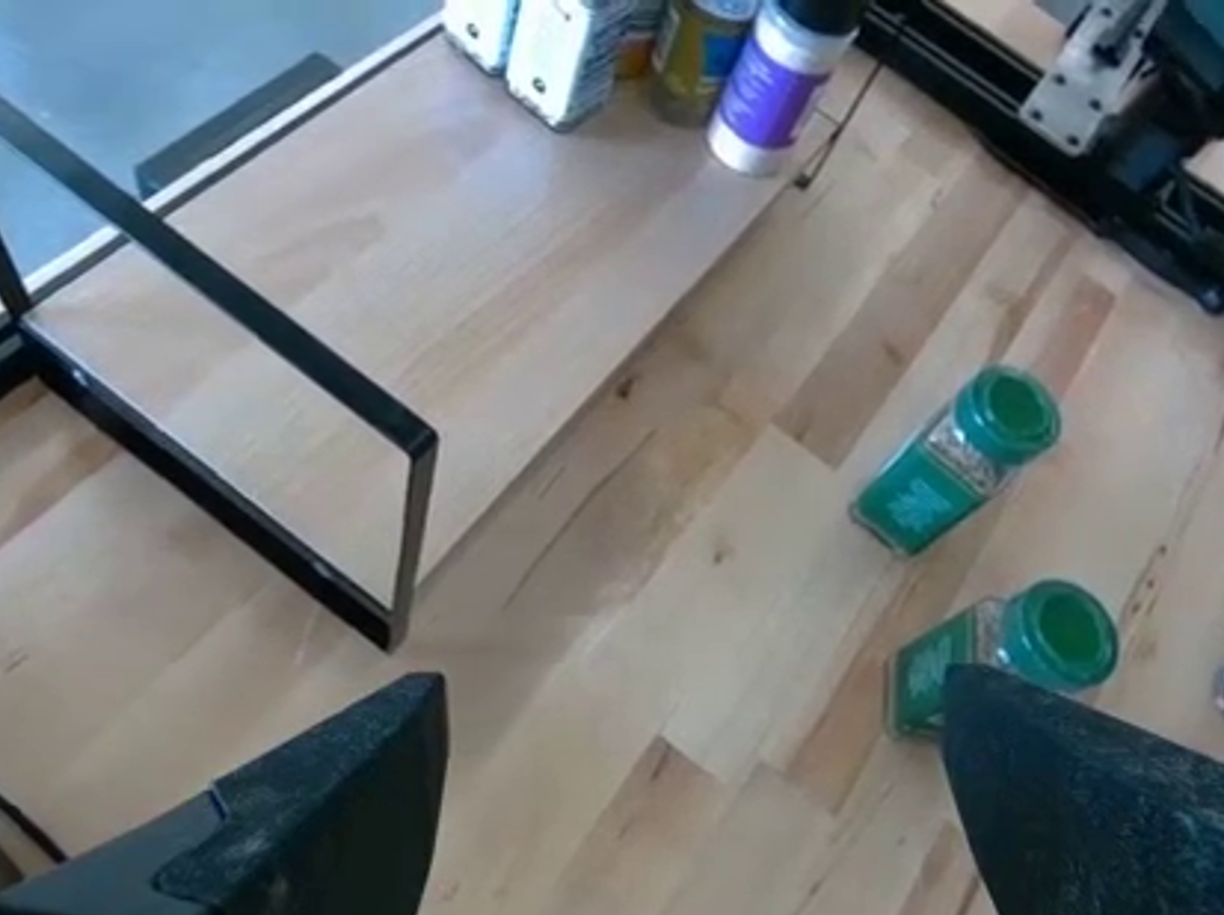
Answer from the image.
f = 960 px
**A sideways reach starts at the dark-lidded jar at (994, 427) and ends at the purple label at (772, 93). Which image direction is that, left or right?**
left

**Looking at a see-through print of this image from behind, is the purple label at (772, 93) to the right or left of the dark-lidded jar at (994, 427)?**
right

